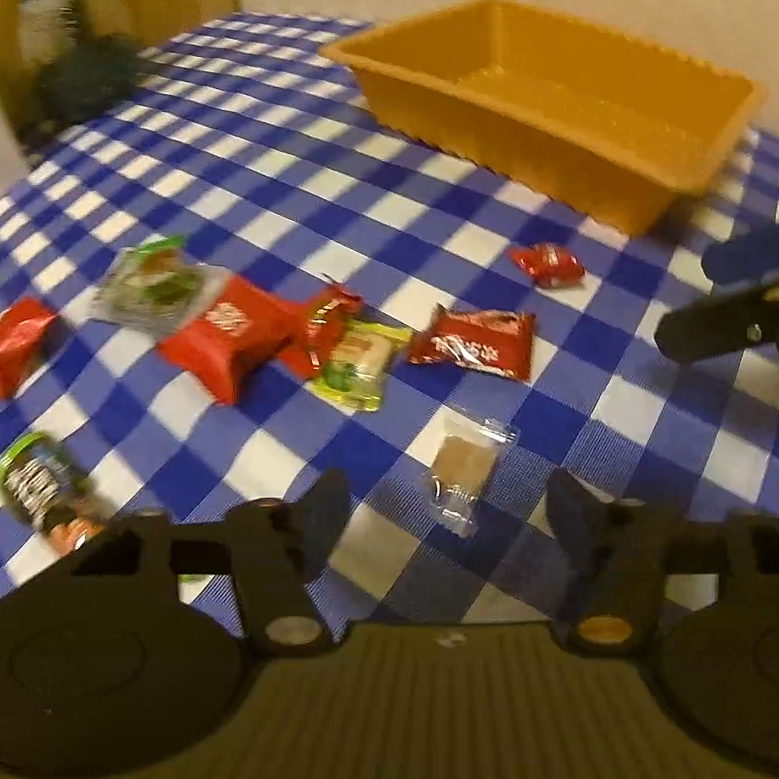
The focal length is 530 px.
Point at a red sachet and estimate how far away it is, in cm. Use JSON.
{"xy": [489, 339], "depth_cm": 23.1}
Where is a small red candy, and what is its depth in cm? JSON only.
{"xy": [548, 265], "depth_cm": 25.6}
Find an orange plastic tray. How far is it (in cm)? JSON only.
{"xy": [608, 120], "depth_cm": 38.8}
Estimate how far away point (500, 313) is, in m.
0.239
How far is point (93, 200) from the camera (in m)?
0.330
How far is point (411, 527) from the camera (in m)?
0.191
